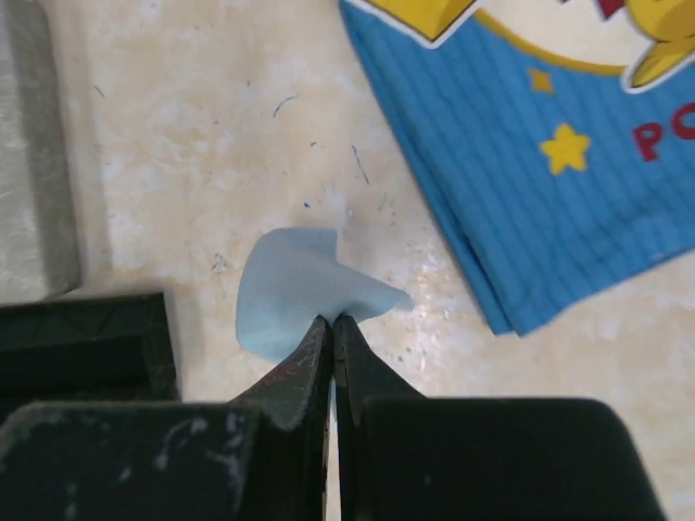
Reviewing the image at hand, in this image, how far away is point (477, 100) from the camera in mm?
228

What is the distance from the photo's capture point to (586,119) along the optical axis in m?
0.23

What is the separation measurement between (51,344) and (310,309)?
0.15 metres

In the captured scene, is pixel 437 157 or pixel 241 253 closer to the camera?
pixel 437 157

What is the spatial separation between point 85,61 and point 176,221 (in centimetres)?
10.1

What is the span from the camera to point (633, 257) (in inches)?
9.16

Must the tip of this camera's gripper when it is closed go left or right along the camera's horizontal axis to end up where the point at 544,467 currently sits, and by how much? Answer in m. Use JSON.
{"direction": "right", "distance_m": 0.018}

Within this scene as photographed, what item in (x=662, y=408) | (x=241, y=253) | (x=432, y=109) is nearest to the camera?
(x=432, y=109)

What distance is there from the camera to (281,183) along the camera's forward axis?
0.25 m

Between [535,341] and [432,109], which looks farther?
[535,341]

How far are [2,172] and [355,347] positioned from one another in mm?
209

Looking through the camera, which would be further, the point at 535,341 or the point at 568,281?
the point at 535,341

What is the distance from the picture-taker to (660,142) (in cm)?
23.3

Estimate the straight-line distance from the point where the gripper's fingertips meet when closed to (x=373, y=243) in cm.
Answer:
11.1

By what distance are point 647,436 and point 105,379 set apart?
13.50 inches

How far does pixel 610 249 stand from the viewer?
23.4 centimetres

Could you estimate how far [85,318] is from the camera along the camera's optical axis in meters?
0.22

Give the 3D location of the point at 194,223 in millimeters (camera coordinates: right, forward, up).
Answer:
(-89, 247, 24)

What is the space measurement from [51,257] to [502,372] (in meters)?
0.27

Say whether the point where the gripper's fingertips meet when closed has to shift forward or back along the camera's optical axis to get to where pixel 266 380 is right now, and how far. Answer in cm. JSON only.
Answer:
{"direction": "back", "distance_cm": 6.0}

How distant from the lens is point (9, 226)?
0.21 metres

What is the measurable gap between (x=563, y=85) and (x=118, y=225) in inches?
10.35

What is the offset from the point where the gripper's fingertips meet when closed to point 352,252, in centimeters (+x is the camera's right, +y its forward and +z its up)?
(0.7, 10.5, 2.7)

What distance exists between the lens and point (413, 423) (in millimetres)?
33

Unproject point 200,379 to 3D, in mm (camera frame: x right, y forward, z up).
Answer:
(-90, 259, -70)

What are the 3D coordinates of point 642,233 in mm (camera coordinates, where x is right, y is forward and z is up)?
(163, 233, 17)

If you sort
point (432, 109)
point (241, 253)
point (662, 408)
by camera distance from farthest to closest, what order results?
point (662, 408), point (241, 253), point (432, 109)
